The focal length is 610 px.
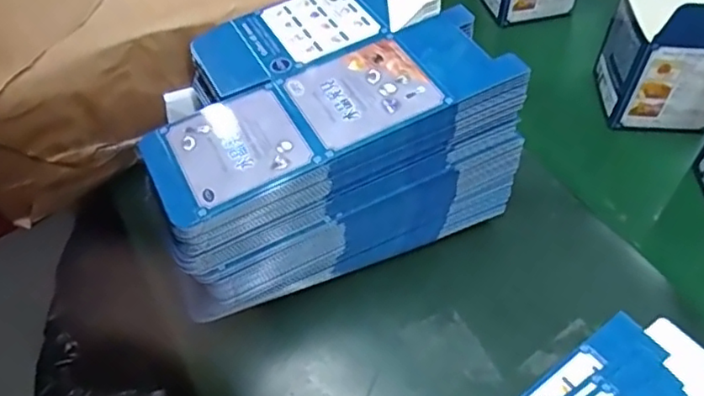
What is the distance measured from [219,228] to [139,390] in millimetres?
341

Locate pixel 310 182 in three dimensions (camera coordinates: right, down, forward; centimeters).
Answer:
(-2.5, -1.0, 36.4)

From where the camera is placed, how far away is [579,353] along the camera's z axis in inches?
15.87

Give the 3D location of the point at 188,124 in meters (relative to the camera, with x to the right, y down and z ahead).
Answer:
(-0.102, -0.046, 0.381)

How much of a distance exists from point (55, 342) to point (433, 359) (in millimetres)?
436

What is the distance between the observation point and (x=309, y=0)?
44.6 cm

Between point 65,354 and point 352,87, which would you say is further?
point 65,354

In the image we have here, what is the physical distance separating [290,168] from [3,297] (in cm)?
130.7

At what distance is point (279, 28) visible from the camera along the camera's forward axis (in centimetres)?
43.2

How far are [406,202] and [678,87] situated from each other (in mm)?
247

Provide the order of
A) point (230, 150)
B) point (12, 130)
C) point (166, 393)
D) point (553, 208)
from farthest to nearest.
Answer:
1. point (166, 393)
2. point (553, 208)
3. point (12, 130)
4. point (230, 150)

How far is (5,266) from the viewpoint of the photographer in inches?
54.80

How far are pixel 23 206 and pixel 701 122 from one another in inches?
21.79

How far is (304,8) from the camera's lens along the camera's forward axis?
44.2 centimetres

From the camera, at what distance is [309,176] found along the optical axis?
36.2 cm

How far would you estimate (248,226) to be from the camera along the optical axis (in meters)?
0.362

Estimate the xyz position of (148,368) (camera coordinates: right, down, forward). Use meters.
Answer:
(-0.207, 0.174, 0.621)

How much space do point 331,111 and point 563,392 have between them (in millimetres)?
229

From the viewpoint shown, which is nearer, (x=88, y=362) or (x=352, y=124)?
(x=352, y=124)

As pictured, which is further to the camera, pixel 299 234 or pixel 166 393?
pixel 166 393

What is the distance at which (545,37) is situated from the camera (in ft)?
2.065

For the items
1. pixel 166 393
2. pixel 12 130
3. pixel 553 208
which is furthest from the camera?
pixel 166 393

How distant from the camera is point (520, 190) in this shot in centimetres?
48.6
